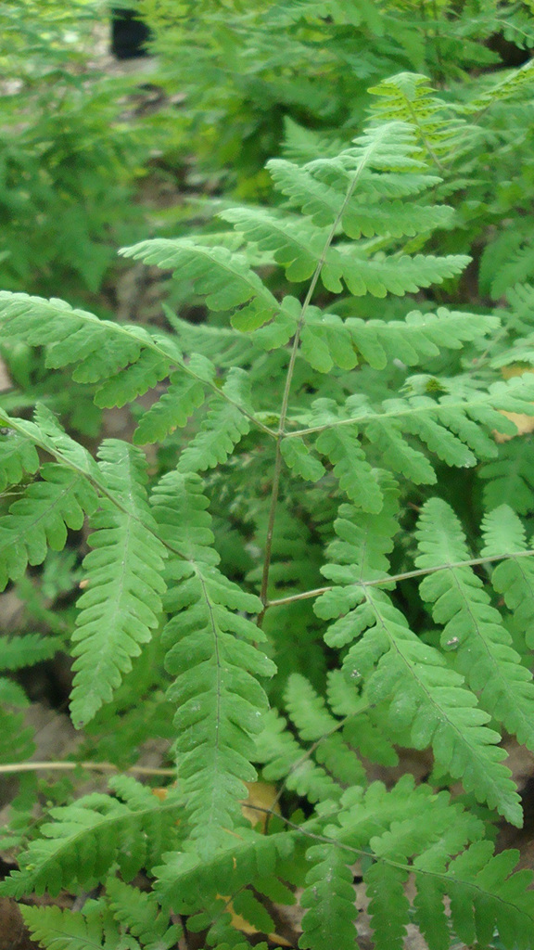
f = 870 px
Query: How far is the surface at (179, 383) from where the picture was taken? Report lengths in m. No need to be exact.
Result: Close to 0.22 m.
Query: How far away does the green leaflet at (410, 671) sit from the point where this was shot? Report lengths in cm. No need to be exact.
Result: Maybe 20 cm.
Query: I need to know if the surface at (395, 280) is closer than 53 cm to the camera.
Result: Yes.
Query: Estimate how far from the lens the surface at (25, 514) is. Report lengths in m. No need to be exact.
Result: Looks like 0.19 m.
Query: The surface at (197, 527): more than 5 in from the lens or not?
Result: Yes.
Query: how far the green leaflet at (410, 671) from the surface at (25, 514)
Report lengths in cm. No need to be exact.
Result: Around 9 cm, point to point.
